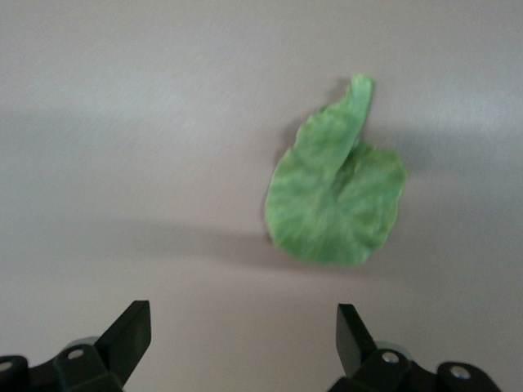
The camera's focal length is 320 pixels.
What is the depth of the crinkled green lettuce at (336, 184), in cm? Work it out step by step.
Physical span ≈ 15.0 cm
Endpoints: (316, 262), (365, 76)
Span in the image = √((365 − 316)² + (262 − 76)²) = 192 px
Depth = focal length × physical span ÷ span in the image = 320 × 15.0 ÷ 192 = 25.0 cm
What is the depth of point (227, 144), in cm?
25.3
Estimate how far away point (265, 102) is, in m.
0.244
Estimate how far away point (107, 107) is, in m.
0.252
